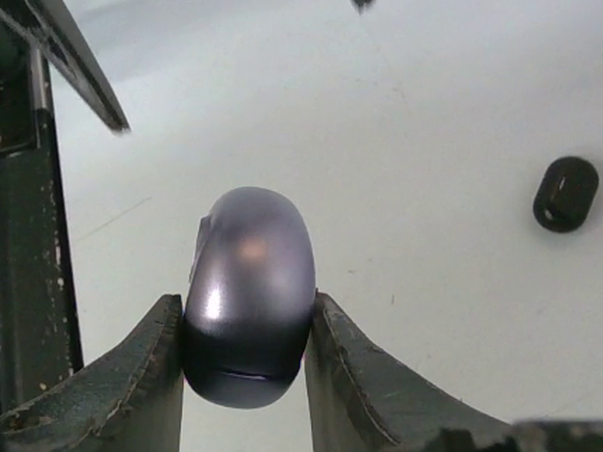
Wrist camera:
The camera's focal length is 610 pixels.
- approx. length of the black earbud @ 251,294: 2 inches
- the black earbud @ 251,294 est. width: 1 inch
